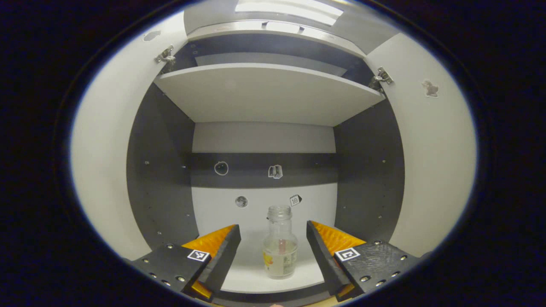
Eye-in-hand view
(1) How far does the camera sit from pixel (234, 102), in centimeters? Reply in plain English.
Solution: 30.4 cm, roughly.
(2) Work out how far pixel (263, 152) is from the camera's viewpoint. Report lengths in centimeters. Reply in plain English.
Solution: 42.3 cm.
(3) In terms of distance from the camera, does pixel (177, 163) exceed pixel (198, 206)? Answer yes or no.
Solution: no
(4) Let me know the depth of pixel (368, 240). Report lengths in centimeters. Reply in plain English.
Solution: The depth is 24.1 cm.
(5) Which of pixel (315, 141) and pixel (296, 59) is at the greater distance from the camera? Reply in plain English.
Solution: Pixel (315, 141) is the farther one.
